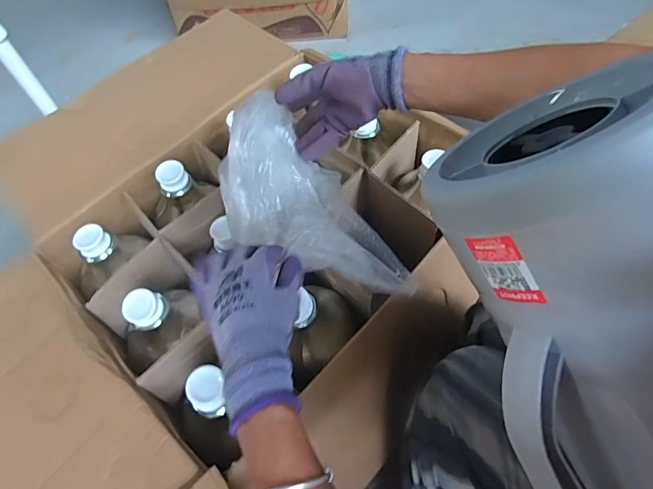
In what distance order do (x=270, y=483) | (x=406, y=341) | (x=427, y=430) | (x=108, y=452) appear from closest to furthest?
(x=270, y=483) → (x=427, y=430) → (x=108, y=452) → (x=406, y=341)

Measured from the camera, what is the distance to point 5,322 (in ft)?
1.81

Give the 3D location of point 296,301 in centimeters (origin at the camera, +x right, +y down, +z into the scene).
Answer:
(-2.7, 5.0, 37.4)

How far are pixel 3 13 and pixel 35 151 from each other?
1609mm

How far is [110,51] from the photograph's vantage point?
5.337 feet

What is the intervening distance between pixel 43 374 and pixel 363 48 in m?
1.50

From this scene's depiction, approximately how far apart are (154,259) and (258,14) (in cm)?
108.2

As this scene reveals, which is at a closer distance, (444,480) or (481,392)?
(481,392)

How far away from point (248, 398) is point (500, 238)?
202mm

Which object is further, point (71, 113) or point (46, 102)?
point (46, 102)

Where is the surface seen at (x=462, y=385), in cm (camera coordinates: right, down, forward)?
(11.8, 12.3, 37.4)

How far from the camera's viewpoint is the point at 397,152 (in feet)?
2.29

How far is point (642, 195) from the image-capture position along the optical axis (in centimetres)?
18.5

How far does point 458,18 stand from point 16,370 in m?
1.76

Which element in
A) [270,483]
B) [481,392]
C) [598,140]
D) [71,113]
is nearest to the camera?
[598,140]

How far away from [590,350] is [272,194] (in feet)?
1.12

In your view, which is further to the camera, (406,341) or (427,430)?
(406,341)

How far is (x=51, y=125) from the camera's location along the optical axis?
73.1cm

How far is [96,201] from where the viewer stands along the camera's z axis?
66.0 cm

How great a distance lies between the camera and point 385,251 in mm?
508

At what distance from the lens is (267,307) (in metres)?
0.34

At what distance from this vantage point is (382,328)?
20.66 inches

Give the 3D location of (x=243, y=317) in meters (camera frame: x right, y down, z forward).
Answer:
(-0.067, 0.059, 0.340)
